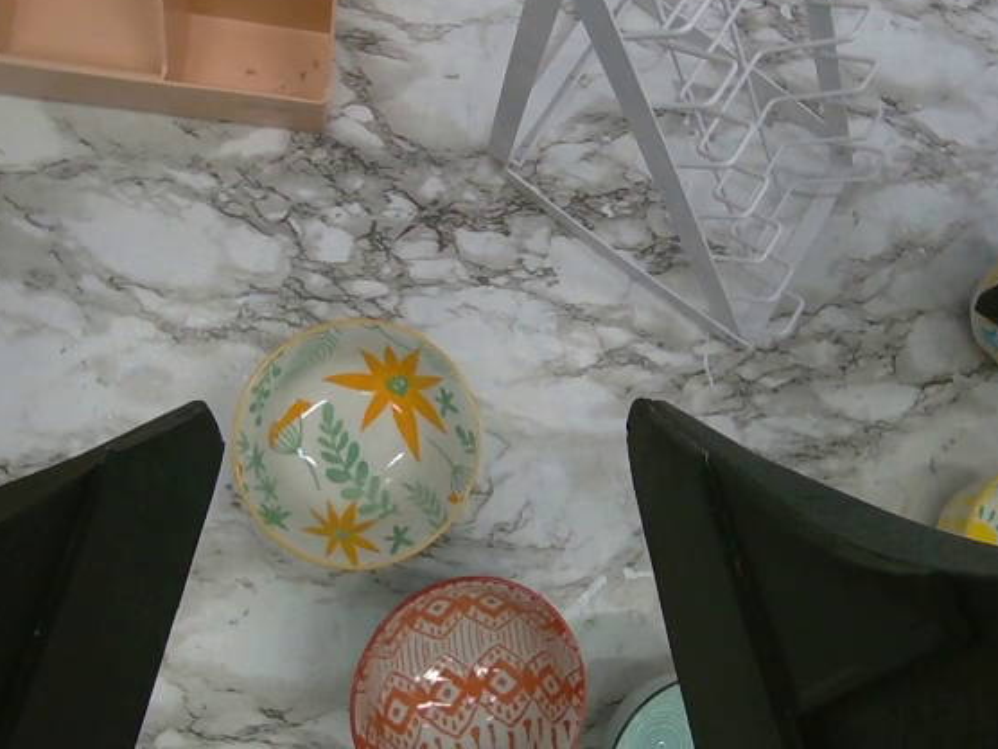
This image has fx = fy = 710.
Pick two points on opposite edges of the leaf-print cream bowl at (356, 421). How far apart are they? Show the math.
True size: about 12.1 cm
Opposite edges: (355, 320), (355, 568)
Apparent size = 568 - 320 = 248 px
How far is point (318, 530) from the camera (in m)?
0.353
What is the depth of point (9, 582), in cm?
8.1
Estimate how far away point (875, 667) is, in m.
0.062
